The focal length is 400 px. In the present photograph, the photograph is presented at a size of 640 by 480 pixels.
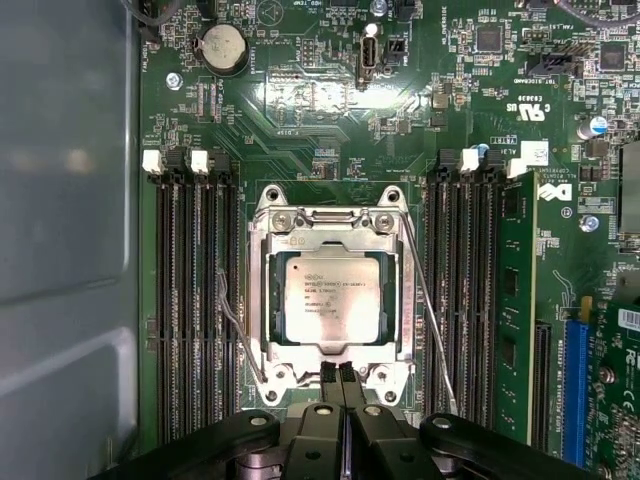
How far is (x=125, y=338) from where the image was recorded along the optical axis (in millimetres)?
183

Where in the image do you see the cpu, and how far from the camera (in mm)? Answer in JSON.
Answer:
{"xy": [329, 297], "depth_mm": 181}

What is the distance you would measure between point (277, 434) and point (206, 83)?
157 mm

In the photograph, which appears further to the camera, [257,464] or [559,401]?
[559,401]

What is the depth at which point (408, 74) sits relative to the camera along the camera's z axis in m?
0.19

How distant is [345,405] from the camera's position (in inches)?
4.88

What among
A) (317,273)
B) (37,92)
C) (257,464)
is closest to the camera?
(257,464)

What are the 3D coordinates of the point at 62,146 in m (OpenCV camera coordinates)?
(-0.088, -0.035, 0.135)

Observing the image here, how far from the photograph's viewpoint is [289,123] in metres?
0.19

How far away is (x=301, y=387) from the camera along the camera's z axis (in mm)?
186

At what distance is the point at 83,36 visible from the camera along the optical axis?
146 mm

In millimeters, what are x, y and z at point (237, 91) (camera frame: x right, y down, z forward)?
(-38, -74, 187)

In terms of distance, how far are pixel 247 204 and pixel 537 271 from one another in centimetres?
14.3

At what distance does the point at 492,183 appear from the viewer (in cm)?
18.0

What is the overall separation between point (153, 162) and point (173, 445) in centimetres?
11.8

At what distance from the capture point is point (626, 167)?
184 mm

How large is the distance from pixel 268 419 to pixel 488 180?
0.14 meters

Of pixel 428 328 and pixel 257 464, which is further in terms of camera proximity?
pixel 428 328
